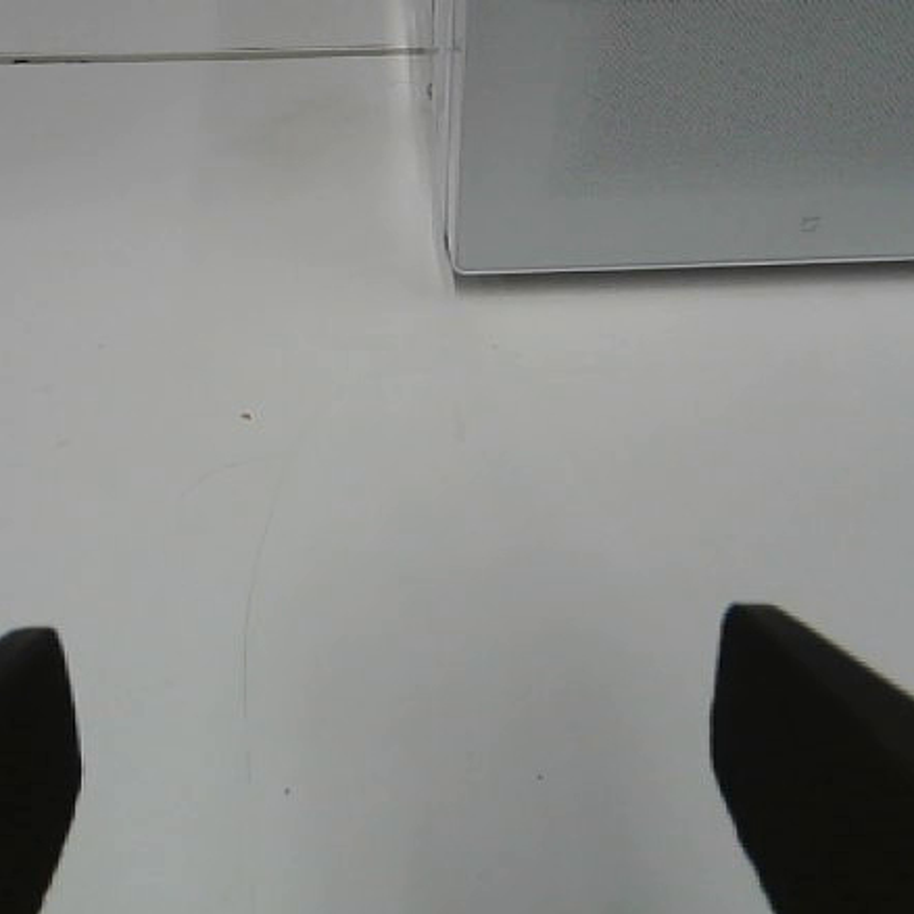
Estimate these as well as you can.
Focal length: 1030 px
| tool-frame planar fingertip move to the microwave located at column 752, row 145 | Right: 0.169 meters / up: 0.037 meters |
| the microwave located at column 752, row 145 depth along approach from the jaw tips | 0.390 meters |
